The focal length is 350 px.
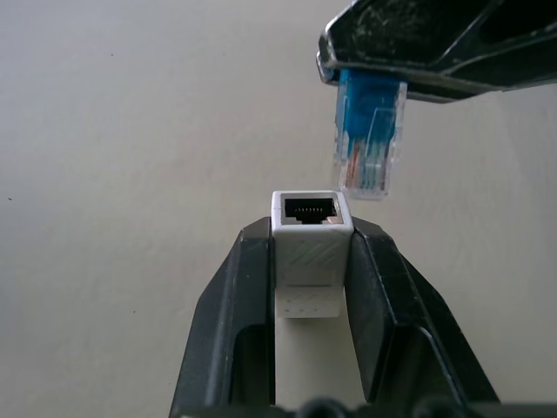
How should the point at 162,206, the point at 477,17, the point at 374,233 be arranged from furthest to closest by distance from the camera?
the point at 162,206
the point at 374,233
the point at 477,17

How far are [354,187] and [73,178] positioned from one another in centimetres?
10.6

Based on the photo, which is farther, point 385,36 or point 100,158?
point 100,158

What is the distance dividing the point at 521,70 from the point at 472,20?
0.046 feet

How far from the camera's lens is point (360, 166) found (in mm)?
85

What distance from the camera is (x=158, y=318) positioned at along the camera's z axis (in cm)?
10.4

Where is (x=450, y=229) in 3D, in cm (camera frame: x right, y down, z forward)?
(6.8, 0.8, 13.6)

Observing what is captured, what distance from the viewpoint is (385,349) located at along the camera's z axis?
2.46 inches

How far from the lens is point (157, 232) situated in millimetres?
120

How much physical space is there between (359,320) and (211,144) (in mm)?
100

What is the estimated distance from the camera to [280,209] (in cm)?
9.1

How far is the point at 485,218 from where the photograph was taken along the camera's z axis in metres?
0.14

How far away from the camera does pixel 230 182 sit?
0.451ft

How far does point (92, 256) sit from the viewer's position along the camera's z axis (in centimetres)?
11.2

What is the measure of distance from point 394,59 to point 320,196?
38 millimetres

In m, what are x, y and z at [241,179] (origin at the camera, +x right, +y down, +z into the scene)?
(-0.015, -0.012, 0.139)

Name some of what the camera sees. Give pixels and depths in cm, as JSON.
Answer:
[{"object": "white coupler", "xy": [311, 252], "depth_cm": 8.7}]

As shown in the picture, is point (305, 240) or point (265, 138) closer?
point (305, 240)
